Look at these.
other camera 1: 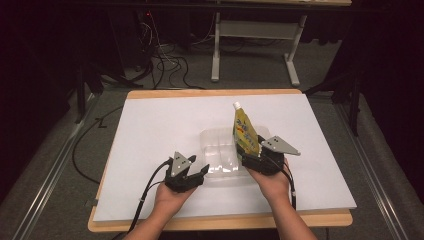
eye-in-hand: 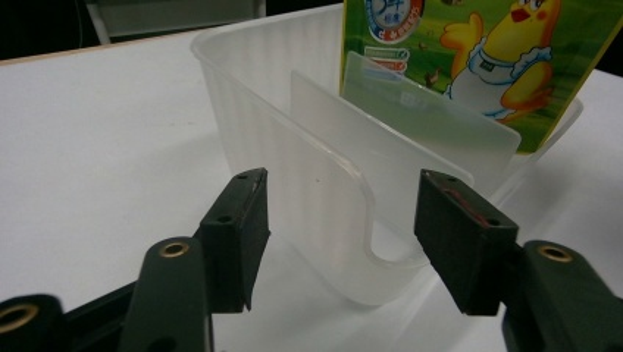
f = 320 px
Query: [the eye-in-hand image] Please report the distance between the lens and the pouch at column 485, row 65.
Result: 19.8 cm
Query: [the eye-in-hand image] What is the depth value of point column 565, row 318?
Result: 4.9 cm
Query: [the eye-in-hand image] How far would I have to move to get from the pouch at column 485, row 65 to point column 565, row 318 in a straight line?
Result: 18.8 cm
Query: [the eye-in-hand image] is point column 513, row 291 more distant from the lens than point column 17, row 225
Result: nope
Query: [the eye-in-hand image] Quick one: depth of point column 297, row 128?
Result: 10.4 cm
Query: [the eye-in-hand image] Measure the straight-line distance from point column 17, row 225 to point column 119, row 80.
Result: 17.1 cm
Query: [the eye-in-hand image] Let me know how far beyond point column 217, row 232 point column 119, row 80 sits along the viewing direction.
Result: 23.1 cm
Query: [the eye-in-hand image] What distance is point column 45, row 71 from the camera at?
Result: 30.0 cm
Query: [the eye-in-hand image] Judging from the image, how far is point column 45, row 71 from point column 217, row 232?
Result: 34.8 cm
